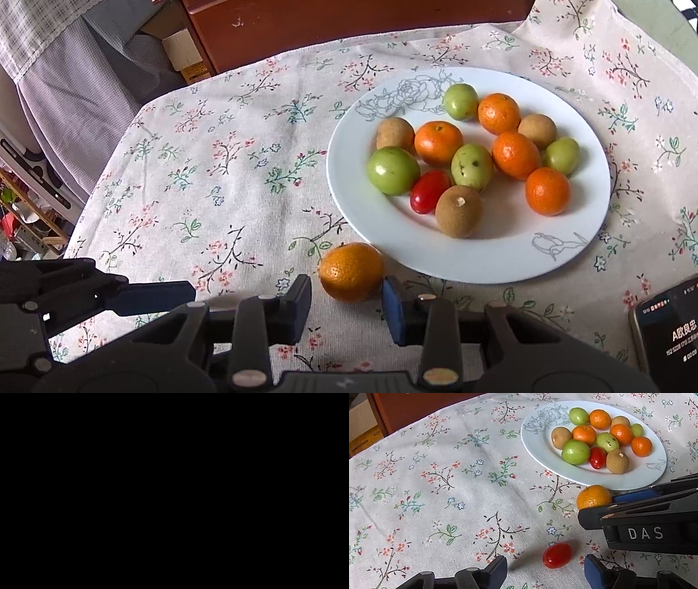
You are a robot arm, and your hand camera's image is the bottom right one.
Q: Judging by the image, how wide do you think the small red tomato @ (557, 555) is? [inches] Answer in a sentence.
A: For the small red tomato @ (557, 555), the width is 1.1 in.
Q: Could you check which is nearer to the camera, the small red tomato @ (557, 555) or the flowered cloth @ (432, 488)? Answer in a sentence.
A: Of the small red tomato @ (557, 555) and the flowered cloth @ (432, 488), the shallower in depth is the small red tomato.
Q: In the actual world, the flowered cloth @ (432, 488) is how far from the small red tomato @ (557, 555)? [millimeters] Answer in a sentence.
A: The distance of the flowered cloth @ (432, 488) from the small red tomato @ (557, 555) is about 163 mm.
